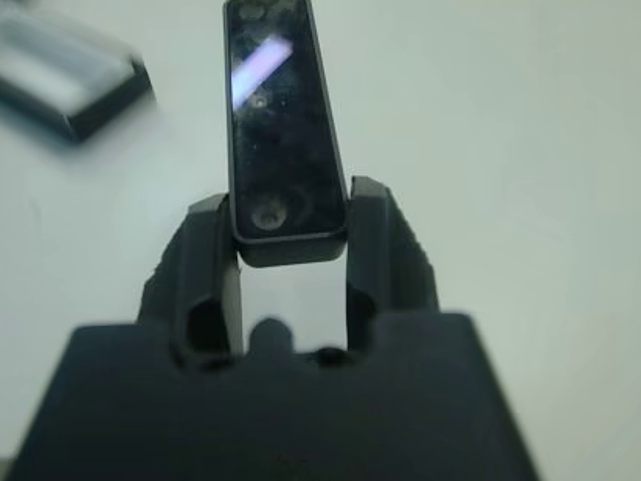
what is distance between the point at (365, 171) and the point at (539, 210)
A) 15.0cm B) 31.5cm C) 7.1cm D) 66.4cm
C)
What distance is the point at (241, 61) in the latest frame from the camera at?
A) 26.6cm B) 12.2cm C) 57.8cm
B)
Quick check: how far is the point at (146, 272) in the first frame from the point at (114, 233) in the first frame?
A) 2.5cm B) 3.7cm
A)
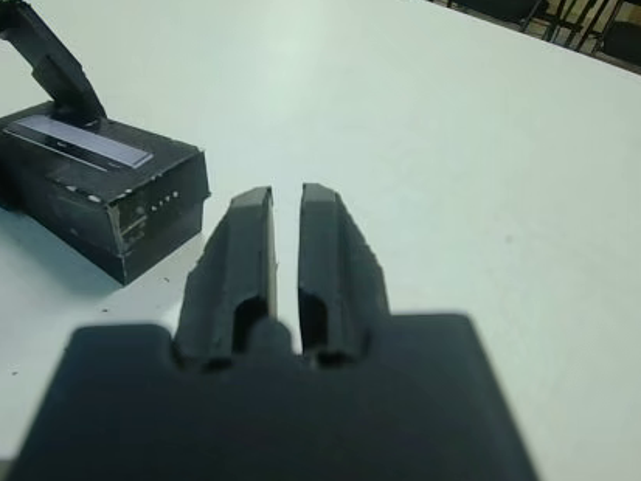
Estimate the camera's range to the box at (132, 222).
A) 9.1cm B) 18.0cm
B)
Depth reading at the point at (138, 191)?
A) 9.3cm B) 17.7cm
B)
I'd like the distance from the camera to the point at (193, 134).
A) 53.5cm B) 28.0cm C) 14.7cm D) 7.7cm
B)
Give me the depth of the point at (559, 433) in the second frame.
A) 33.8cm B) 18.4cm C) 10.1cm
B)
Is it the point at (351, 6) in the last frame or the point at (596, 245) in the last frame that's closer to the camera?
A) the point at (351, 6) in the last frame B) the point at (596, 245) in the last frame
B)
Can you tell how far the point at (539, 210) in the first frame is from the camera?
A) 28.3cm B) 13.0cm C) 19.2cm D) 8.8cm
C)
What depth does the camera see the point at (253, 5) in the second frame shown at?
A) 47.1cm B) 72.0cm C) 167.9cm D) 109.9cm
A)
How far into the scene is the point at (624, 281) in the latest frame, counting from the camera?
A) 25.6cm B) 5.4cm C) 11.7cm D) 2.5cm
A)
